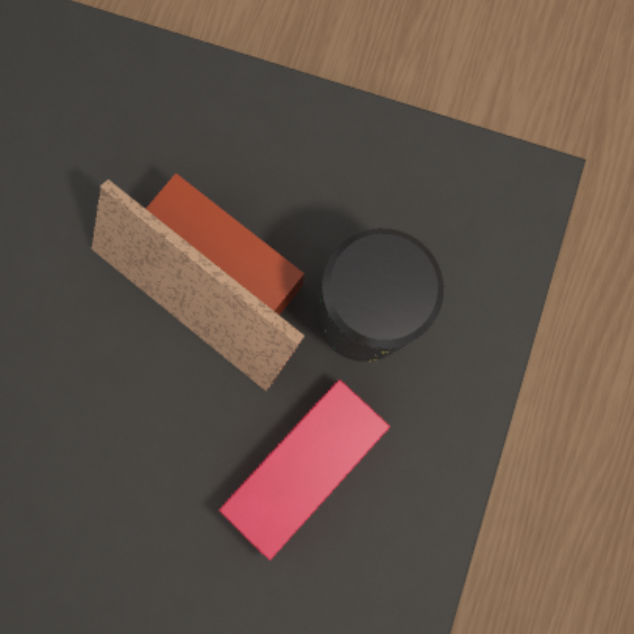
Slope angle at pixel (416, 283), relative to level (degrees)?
0
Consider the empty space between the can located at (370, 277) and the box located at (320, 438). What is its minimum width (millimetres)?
17
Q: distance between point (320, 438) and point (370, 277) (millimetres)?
126
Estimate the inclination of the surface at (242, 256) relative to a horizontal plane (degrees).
0
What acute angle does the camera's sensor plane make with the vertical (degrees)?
83
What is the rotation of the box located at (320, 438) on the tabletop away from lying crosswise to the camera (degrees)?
47
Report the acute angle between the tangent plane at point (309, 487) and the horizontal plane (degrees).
0
